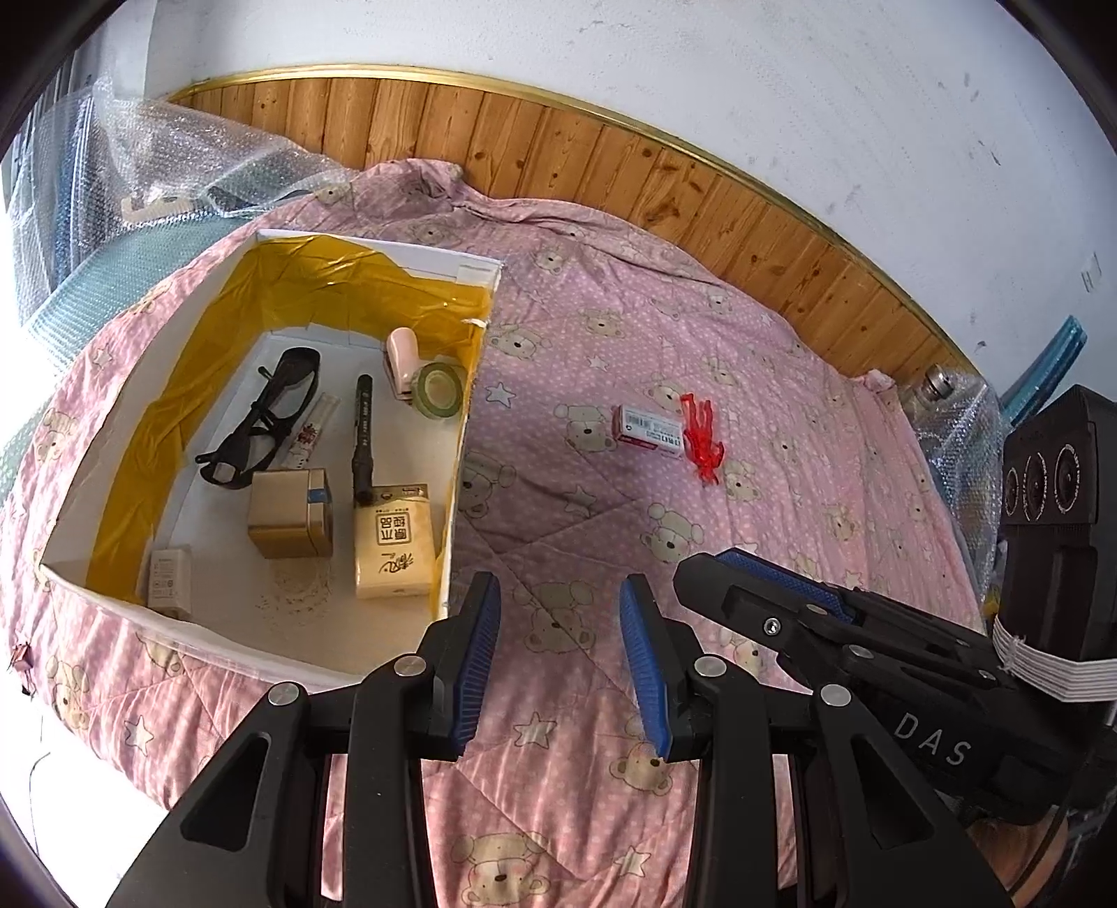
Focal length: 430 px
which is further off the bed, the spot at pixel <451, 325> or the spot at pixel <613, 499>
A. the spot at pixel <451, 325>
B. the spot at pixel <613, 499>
A

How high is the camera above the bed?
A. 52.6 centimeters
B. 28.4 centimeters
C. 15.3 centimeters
B

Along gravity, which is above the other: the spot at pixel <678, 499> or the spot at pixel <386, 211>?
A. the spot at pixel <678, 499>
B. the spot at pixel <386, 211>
B

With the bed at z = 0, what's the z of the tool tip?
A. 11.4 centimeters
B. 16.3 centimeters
B

